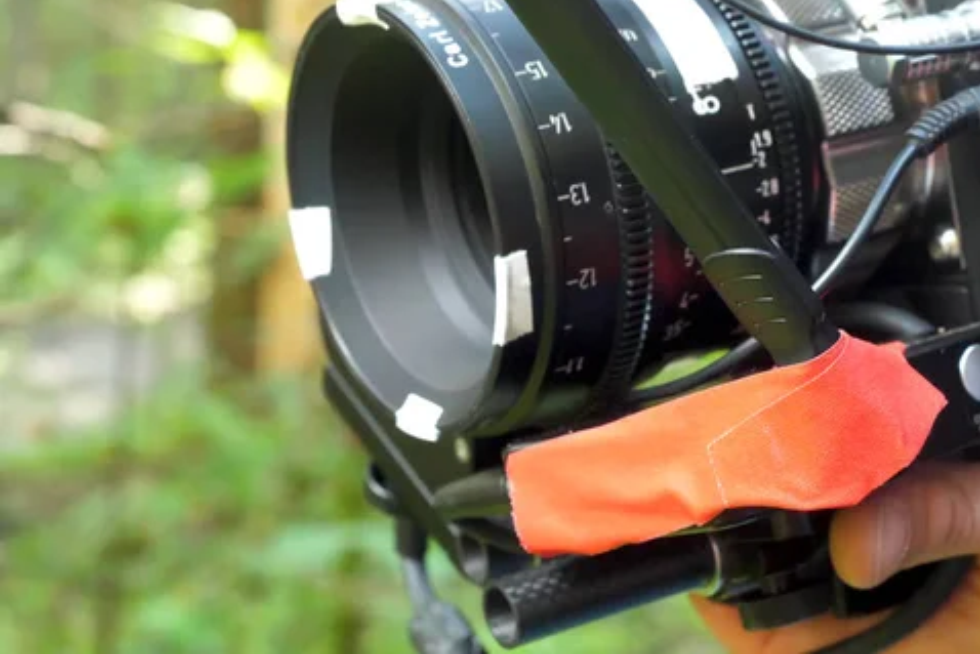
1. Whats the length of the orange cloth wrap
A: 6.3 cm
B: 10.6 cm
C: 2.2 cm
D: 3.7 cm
B: 10.6 cm
